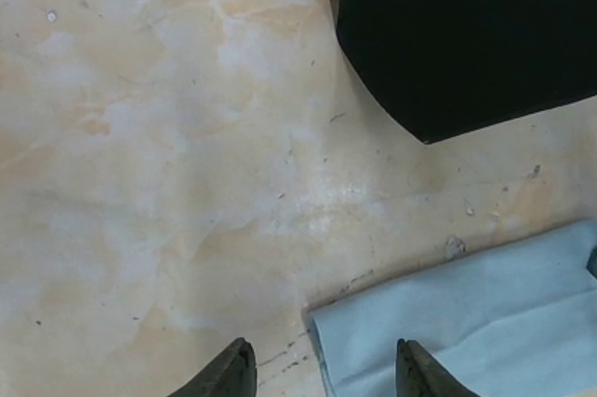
(1) Please report the distance between the fingertips and the light blue cloth at [514, 317].
Solution: ~9.6 cm
